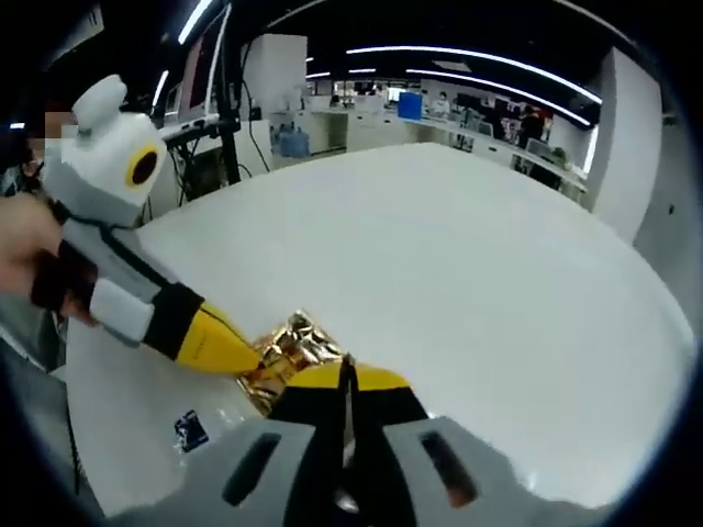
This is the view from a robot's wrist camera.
depth of the point at <480, 343>
Answer in centimetres.
13.9
Is it the case that the point at <481, 103> lies farther from the camera than the small dark-printed sachet at <190, 429>? (Y/N)
Y
Can you measure the point at <297, 351> to the small dark-printed sachet at <190, 429>? Answer in centimetres.
8.7
Looking at this photo, what's the depth of the point at <452, 248>? Answer in centimetres.
22.8
quick q: the point at <390, 152> farther from cam than the point at <297, 351>? (Y/N)
Y
The point at <361, 125> — depth? Answer in centimetres.
234.9
Camera-to-point at <349, 339> range? Answer in centimetres.
14.4
